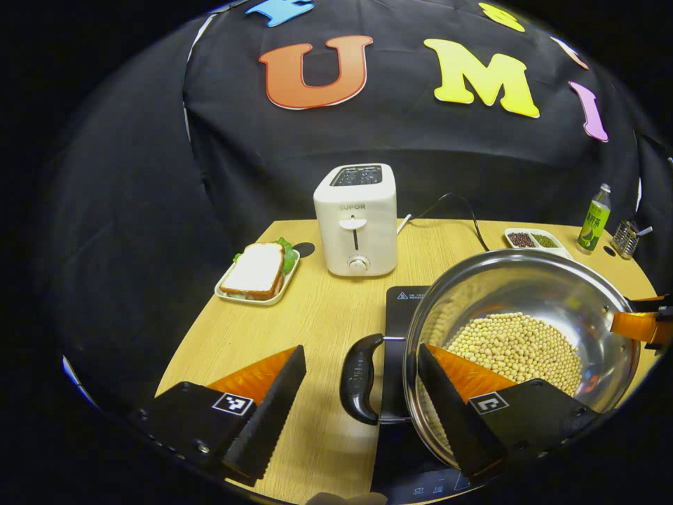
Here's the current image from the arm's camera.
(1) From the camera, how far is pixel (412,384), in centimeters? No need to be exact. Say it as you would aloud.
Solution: eleven centimetres
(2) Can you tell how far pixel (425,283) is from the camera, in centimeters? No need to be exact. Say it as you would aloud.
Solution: thirty-three centimetres
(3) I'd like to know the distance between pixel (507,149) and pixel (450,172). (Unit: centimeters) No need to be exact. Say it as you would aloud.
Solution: nineteen centimetres
